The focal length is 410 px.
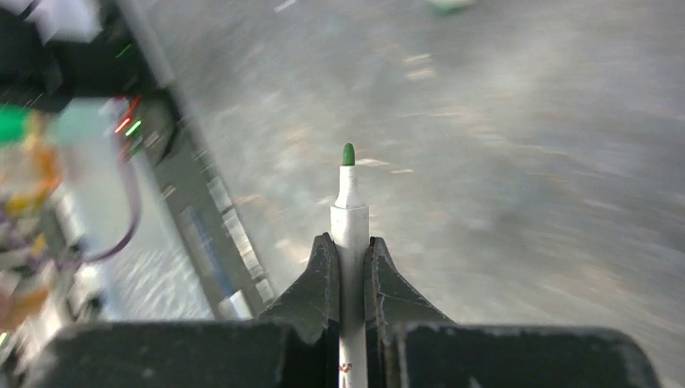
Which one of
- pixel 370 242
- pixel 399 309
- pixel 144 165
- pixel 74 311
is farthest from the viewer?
pixel 74 311

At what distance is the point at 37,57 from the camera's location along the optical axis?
336 millimetres

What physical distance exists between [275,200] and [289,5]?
130mm

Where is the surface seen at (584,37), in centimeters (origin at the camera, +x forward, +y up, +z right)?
(14.3, 5.6, 8.7)

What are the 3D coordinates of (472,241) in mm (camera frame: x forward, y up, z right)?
(191, -23, 62)

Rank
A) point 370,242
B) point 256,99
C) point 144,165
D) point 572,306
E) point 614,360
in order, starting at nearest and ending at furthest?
point 614,360 < point 370,242 < point 572,306 < point 256,99 < point 144,165

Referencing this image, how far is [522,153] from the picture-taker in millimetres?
166

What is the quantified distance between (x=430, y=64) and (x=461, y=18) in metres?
0.02

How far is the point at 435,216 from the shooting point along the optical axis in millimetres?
203

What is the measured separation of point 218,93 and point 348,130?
14.7cm

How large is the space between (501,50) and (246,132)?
7.94 inches

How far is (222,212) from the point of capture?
0.36 meters

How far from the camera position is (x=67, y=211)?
79.8 cm

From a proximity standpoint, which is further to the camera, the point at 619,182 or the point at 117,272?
the point at 117,272

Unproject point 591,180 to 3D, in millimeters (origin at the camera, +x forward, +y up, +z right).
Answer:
(149, 5, 94)

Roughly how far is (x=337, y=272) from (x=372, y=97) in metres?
0.13

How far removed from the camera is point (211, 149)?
355mm

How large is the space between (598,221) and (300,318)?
0.421 ft

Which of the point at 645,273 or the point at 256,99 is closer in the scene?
the point at 645,273

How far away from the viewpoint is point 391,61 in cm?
20.5

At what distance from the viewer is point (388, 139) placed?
0.707 ft

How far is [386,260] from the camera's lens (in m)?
0.12

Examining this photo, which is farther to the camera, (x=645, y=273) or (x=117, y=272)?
(x=117, y=272)
